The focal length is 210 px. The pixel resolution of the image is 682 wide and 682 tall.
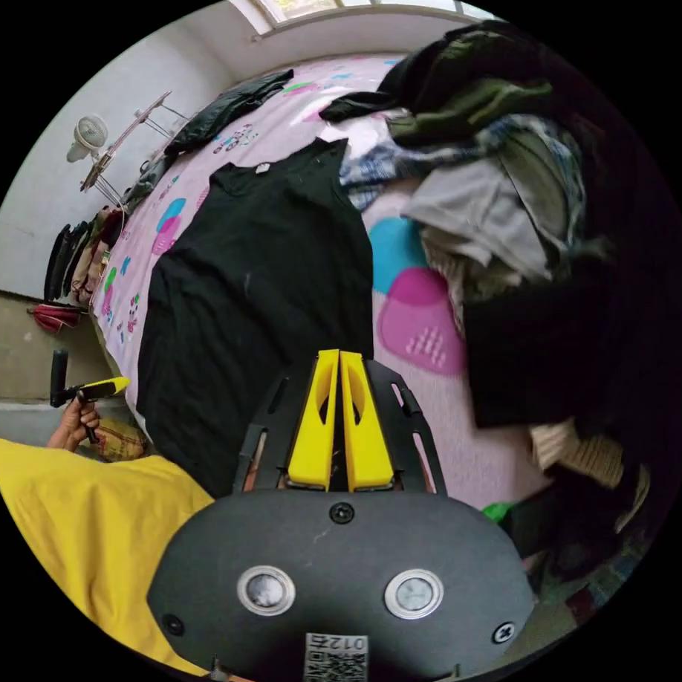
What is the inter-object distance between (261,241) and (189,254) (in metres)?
0.231

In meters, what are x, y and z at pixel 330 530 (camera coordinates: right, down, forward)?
(-0.002, 0.046, 0.038)

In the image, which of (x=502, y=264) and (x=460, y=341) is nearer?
(x=502, y=264)

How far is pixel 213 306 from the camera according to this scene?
38.5 cm

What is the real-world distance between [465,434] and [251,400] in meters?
0.358

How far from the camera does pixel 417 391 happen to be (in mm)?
291

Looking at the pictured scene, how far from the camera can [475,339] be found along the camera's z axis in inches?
9.37

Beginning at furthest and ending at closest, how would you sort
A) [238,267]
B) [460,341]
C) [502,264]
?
[238,267] > [460,341] > [502,264]

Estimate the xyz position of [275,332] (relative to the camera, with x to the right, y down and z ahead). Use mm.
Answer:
(-112, -15, 344)

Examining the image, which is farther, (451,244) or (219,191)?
(219,191)

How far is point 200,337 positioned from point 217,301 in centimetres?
8.3

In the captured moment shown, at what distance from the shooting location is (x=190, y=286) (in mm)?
410

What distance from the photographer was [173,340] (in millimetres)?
400

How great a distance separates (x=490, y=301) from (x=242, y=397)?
42.2 cm

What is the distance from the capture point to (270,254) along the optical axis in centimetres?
37.4

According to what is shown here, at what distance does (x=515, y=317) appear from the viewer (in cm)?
20.5

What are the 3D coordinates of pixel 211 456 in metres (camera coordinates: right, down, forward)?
(-0.267, 0.234, 0.339)

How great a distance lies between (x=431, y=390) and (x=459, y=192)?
303 millimetres

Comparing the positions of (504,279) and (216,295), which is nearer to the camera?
(504,279)

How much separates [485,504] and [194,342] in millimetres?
643

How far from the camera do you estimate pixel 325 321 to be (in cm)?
33.0

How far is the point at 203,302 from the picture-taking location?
39.3cm

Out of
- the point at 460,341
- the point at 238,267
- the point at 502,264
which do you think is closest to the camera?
the point at 502,264
